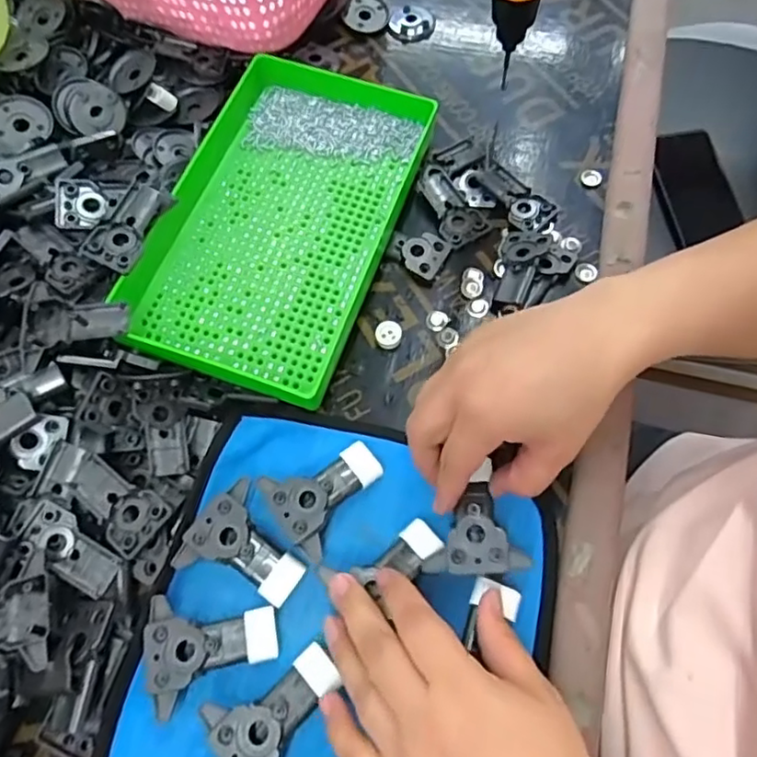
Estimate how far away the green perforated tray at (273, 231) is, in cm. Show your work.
Edges: (331, 72), (206, 374)
Actual span: about 23.1 cm
Span in the image = sqrt((331 - 206)^2 + (374 - 72)^2) = 327 px
Focal length: about 620 px
Distance = focal length * actual span / span in the image = 620 * 23.1 / 327 = 43.8 cm
